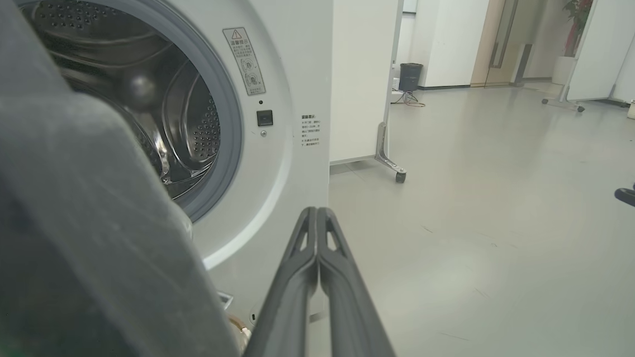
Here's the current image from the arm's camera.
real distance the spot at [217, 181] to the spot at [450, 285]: 64.7 centimeters
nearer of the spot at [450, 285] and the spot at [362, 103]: the spot at [450, 285]
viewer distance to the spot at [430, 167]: 135.6 centimeters
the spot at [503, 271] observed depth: 75.9 centimeters
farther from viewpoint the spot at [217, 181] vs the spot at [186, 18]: the spot at [217, 181]
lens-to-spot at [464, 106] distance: 256.1 centimeters
